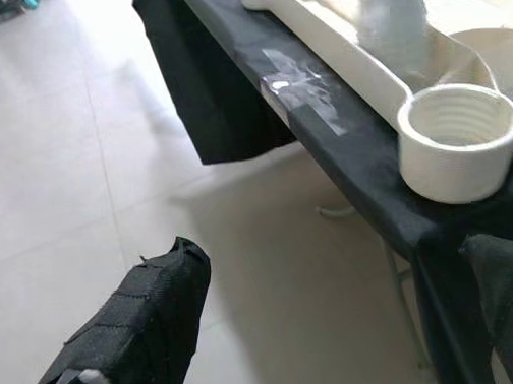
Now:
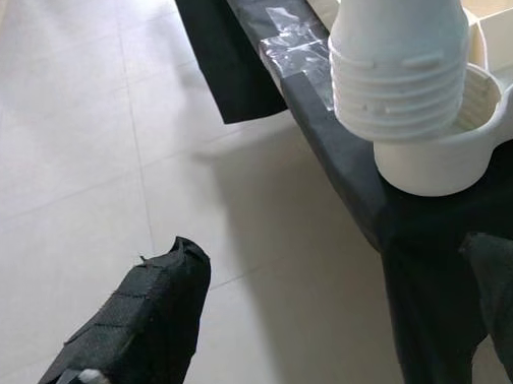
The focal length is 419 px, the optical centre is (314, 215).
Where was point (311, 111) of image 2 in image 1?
[321, 136]
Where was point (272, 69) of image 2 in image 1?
[276, 104]
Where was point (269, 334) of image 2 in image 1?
[257, 374]
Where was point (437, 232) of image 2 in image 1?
[456, 232]
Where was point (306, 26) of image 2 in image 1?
[304, 65]
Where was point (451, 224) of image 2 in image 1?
[467, 224]
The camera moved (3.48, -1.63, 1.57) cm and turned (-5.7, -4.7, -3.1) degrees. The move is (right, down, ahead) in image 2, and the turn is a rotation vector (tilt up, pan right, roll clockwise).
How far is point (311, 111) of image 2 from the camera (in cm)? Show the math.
Match in image 1: (321, 136)
Lens distortion: small
Corrected for the turn = (321, 136) rotated by (5.7, 4.7, 3.1) degrees = (362, 93)
Shift in x = 362 - 311 = 51 px
Pixels from centre = 362 - 314 = 48 px
Depth = (focal length × move right - pixels from centre × move ahead) / shift = (419 × 3.48 - 48 × 1.57) / 51 = (1458.12 - 75.36) / 51 = 1382.76 / 51 = 27.1 cm
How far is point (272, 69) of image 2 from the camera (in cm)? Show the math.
Match in image 1: (276, 104)
Lens distortion: small
Corrected for the turn = (276, 104) rotated by (5.7, 4.7, 3.1) degrees = (317, 57)
Shift in x = 317 - 272 = 45 px
Pixels from centre = 317 - 314 = 3 px
Depth = (focal length × move right - pixels from centre × move ahead) / shift = (419 × 3.48 - 3 × 1.57) / 45 = (1458.12 - 4.71) / 45 = 1453.41 / 45 = 32.3 cm
